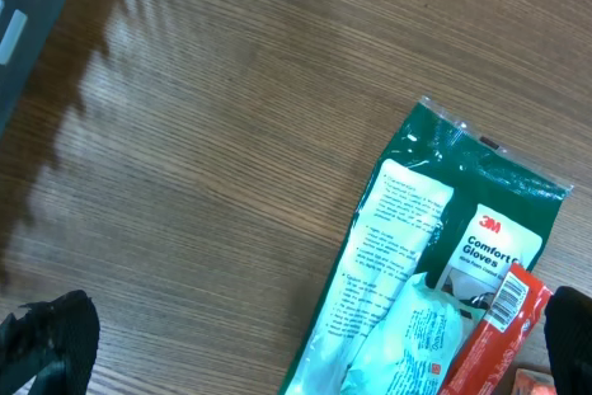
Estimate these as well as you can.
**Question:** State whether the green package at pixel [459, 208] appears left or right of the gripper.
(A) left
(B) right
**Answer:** B

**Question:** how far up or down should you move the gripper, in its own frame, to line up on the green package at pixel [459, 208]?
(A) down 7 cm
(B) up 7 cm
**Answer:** A

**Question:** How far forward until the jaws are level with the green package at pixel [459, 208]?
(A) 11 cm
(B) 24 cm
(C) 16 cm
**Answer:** C

